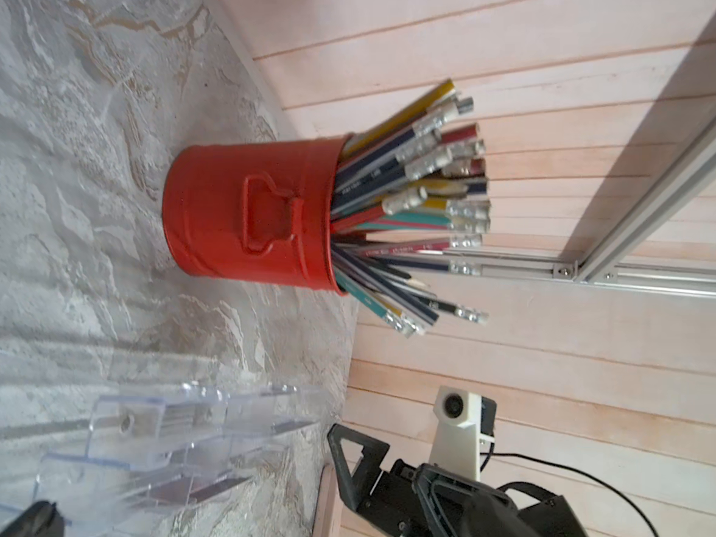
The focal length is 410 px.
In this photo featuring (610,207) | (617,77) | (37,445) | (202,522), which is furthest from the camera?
(610,207)

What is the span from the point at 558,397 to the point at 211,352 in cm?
69.4

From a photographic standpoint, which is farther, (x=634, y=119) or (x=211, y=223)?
(x=634, y=119)

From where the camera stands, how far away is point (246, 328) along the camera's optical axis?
38.0 centimetres

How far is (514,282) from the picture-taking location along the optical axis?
2.862 ft

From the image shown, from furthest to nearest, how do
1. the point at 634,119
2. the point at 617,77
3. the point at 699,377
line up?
1. the point at 699,377
2. the point at 634,119
3. the point at 617,77

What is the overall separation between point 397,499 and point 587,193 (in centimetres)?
45.3

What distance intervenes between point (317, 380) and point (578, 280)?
0.50 metres

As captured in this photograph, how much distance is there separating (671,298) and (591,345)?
0.14 meters

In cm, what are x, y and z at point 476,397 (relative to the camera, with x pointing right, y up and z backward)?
(10.0, -10.9, -40.0)

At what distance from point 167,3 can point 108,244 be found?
5.93 inches

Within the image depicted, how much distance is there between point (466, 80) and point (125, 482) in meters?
0.43

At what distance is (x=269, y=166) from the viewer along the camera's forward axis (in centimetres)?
23.6

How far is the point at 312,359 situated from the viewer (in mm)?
575

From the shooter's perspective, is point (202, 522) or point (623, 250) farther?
point (623, 250)

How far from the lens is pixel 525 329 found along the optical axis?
0.85 m

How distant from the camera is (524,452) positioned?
80.6cm

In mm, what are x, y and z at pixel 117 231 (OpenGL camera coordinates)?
(-140, 20, -214)

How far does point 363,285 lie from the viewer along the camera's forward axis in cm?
27.3

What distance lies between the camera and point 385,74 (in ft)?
1.39

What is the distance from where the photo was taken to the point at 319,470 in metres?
0.67

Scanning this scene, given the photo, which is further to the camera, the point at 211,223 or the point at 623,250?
the point at 623,250

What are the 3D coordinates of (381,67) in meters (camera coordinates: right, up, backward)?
(0.017, 0.179, -0.414)
